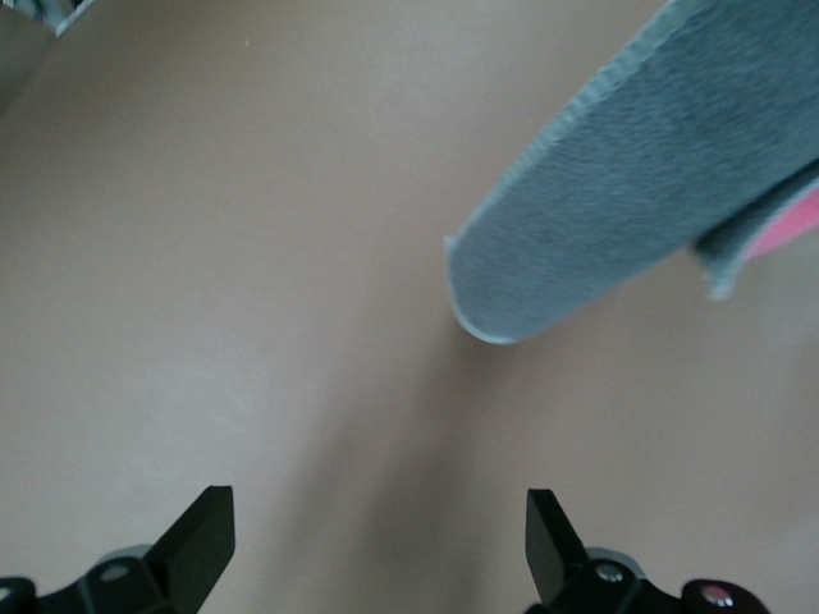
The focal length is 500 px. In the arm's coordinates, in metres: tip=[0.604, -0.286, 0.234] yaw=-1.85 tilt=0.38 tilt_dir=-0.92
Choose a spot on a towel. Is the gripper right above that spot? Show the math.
Towel: pixel (681, 140)
Spot straight below the gripper: (331, 454)
Error right in the image ≈ 0.082 m
Error up in the image ≈ 0.108 m
Image right, in the arm's axes = (cos(yaw), sin(yaw)) = (cos(-1.85), sin(-1.85)) = (-0.276, -0.961)
Image up, in the arm's axes = (-sin(yaw), cos(yaw)) = (0.961, -0.276)
Move = error right × image right + error up × image up = 0.082 × (-0.276, -0.961) + 0.108 × (0.961, -0.276) = (0.081, -0.109) m
Target = tip + move = (0.604, -0.286) + (0.081, -0.109) = (0.685, -0.395) m
Distance to move = √(0.081² + (-0.109)²) = 0.136 m
Lined up (within 0.02 m)? 0.136 ≥ 0.02, so no
